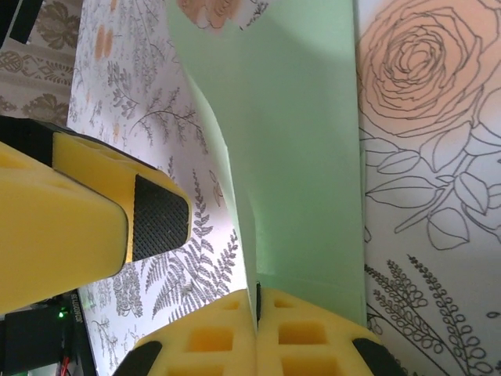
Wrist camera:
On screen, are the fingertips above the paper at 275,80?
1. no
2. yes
1
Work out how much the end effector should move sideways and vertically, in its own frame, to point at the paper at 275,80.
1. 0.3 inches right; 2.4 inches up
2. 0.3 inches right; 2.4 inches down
1
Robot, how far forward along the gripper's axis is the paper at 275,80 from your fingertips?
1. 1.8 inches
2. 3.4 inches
1
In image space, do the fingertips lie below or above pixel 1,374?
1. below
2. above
2
